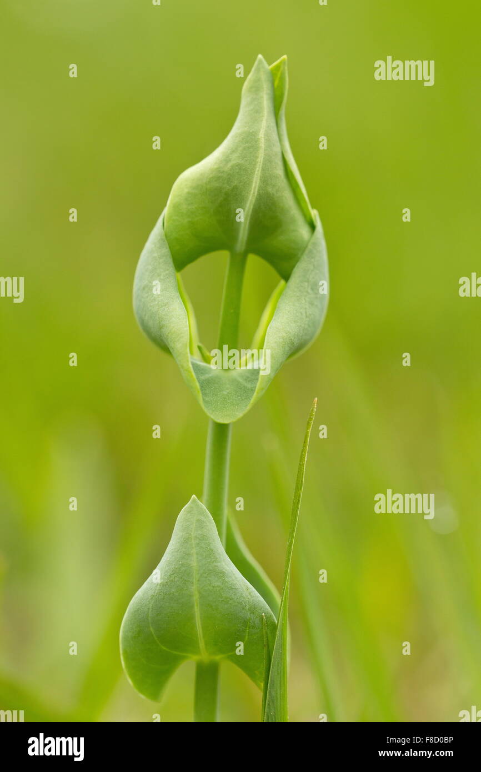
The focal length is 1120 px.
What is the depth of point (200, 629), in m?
0.08
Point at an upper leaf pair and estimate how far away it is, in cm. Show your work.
Location: (242, 226)
Edges: (215, 417), (261, 56)
Apparent size = sqrt((261 - 215)^2 + (417 - 56)^2) = 364 px
True size ≈ 2.5 cm
Depth = focal length * true size / apparent size = 1120 * 2.5 / 364 = 7.7 cm
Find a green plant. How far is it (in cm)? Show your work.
Location: (204, 534)
Edges: (199, 718), (259, 56)
Apparent size = sqrt((259 - 199)^2 + (718 - 56)^2) = 665 px
True size ≈ 4.6 cm
Depth = focal length * true size / apparent size = 1120 * 4.6 / 665 = 7.7 cm
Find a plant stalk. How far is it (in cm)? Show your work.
Location: (221, 472)
Edges: (201, 720), (233, 252)
Apparent size = sqrt((233 - 201)^2 + (720 - 252)^2) = 469 px
True size ≈ 3.3 cm
Depth = focal length * true size / apparent size = 1120 * 3.3 / 469 = 7.9 cm
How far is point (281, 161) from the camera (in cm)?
7.8
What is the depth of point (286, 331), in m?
0.07
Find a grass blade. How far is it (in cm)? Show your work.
Location: (281, 633)
Edges: (271, 721), (316, 399)
Apparent size = sqrt((316 - 271)^2 + (721 - 399)^2) = 325 px
True size ≈ 2.1 cm
Depth = focal length * true size / apparent size = 1120 * 2.1 / 325 = 7.2 cm
